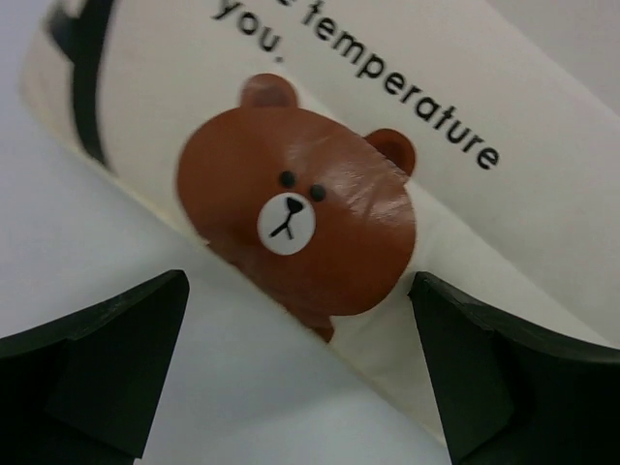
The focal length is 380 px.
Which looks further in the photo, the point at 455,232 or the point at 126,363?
the point at 455,232

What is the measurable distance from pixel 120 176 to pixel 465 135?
138 mm

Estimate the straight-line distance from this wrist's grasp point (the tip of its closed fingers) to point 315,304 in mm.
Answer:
12

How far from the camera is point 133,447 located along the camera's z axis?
10.8 centimetres

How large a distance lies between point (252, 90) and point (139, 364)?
0.338 feet

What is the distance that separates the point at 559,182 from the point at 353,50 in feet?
0.321

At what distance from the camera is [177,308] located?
14.3 cm

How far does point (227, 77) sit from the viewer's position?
0.144m

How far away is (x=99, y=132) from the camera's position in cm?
14.9

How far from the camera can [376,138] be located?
0.149 meters

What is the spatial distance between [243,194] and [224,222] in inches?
0.54

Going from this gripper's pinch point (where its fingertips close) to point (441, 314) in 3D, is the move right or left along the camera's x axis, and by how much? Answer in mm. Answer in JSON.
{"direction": "right", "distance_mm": 45}

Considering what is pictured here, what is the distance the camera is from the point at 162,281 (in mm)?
133

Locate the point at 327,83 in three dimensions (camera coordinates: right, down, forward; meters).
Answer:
(0.006, -0.060, 0.146)

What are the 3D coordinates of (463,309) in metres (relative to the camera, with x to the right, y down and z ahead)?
(0.040, 0.019, 0.100)

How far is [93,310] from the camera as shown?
10.2 centimetres

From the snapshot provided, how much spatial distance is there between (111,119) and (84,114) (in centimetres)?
1.2

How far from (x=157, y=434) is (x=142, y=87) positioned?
0.534ft

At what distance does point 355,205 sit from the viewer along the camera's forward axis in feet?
0.463

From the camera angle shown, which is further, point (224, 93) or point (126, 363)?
point (224, 93)

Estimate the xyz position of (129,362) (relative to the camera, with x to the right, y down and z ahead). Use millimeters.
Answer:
(-52, 35, 106)

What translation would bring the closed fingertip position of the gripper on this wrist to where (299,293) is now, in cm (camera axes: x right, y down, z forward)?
(0.1, 0.5, -0.1)

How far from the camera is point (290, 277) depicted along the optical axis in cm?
14.7

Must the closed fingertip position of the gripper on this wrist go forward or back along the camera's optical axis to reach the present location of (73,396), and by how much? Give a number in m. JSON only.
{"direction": "back", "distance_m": 0.067}
